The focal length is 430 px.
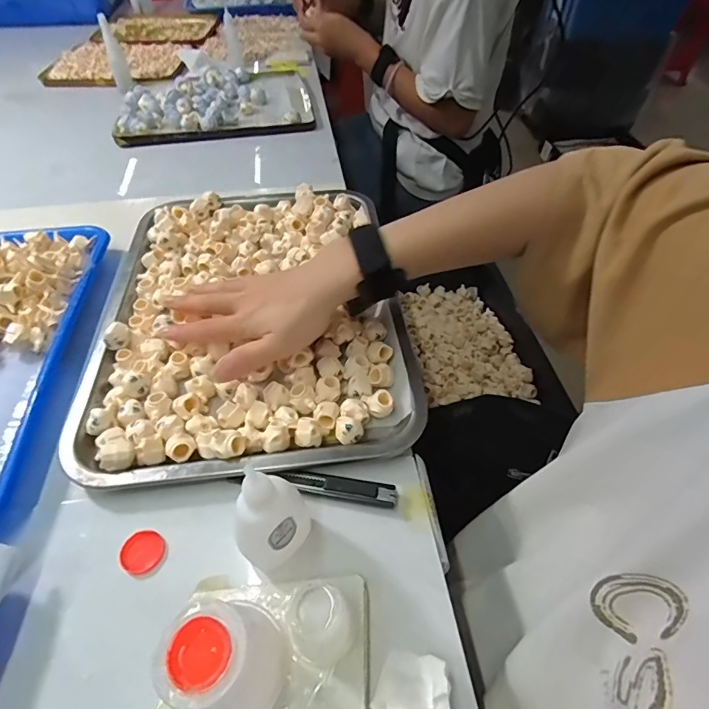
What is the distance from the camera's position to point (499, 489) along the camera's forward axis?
434 mm

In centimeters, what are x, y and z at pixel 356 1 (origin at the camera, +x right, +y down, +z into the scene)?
(0.3, -73.4, 90.5)

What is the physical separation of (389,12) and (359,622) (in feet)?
3.337

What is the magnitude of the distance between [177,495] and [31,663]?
0.109m

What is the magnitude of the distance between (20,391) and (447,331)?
51.7 cm

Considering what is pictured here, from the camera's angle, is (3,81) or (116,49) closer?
(116,49)

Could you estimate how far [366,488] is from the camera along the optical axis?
11.56 inches

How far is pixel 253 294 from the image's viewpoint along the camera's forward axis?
1.121 feet

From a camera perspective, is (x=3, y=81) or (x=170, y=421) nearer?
(x=170, y=421)

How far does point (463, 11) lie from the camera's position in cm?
66.7

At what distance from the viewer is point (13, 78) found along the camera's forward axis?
32.69 inches

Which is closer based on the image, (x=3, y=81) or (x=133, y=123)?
(x=133, y=123)

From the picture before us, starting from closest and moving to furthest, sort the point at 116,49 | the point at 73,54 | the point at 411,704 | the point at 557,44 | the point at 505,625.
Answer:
the point at 411,704 < the point at 505,625 < the point at 116,49 < the point at 73,54 < the point at 557,44

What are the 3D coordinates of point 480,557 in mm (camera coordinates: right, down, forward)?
(100, 160, 344)

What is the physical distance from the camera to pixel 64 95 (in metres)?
0.765

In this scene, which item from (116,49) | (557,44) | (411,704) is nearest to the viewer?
(411,704)

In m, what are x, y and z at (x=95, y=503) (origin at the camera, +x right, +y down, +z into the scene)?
(-0.176, 0.101, 0.295)

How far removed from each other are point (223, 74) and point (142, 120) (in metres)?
0.194

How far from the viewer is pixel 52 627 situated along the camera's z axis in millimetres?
248

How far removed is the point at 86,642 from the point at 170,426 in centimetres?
13.2

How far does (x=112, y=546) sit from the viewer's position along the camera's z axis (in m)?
0.277

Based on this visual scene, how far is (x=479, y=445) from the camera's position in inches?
18.43

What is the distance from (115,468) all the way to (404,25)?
2.772 feet
